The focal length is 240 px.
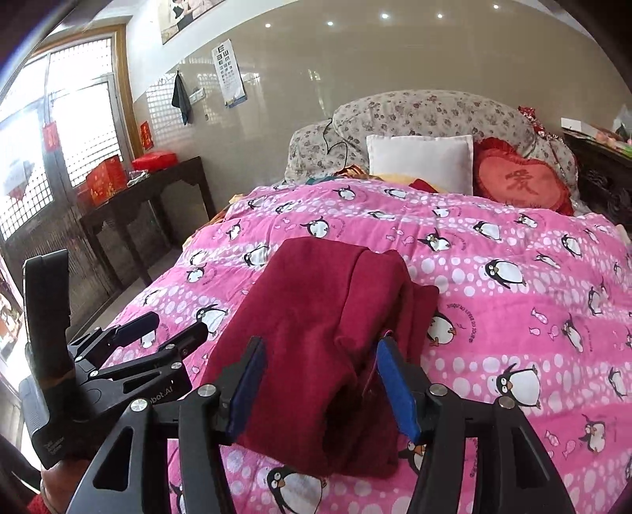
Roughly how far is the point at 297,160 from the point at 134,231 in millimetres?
1925

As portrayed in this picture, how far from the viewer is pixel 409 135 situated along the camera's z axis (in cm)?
78.2

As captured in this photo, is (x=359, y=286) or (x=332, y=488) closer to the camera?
(x=332, y=488)

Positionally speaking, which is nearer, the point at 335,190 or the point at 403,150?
the point at 335,190

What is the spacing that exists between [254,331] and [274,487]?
0.498 feet

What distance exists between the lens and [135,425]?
0.050 m

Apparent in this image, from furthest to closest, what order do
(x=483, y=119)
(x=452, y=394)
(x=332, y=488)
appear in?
(x=483, y=119), (x=332, y=488), (x=452, y=394)

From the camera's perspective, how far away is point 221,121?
1346mm

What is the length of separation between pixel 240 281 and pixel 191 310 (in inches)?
3.64

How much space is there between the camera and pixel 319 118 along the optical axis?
3.609 ft

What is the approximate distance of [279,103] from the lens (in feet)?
3.716

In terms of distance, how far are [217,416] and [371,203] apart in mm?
464

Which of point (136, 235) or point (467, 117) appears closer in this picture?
point (467, 117)

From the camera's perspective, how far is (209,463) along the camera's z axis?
0.143ft

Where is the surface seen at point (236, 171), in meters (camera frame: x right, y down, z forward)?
(-0.586, -0.784, 1.556)

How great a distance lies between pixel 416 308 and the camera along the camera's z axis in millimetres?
231

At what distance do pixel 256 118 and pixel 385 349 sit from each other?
160.1 centimetres

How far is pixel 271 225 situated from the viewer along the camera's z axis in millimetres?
427

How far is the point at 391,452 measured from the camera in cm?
14.5

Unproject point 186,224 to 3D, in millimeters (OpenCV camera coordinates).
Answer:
(-1260, -537, 2060)

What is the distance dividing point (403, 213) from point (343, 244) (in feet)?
0.672

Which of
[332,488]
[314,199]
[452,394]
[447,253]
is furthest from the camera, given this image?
[314,199]

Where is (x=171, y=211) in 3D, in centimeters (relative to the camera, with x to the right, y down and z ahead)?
(-145.4, -69.0, 204.2)
